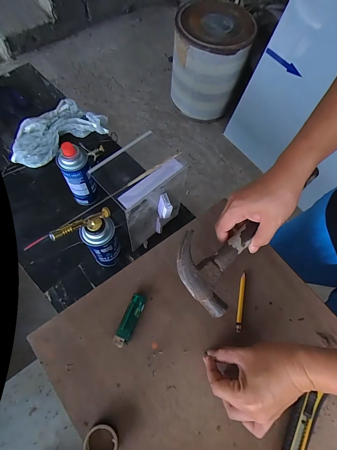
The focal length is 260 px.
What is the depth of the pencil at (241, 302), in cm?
44.3
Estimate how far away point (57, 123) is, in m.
0.743
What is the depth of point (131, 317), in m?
0.410
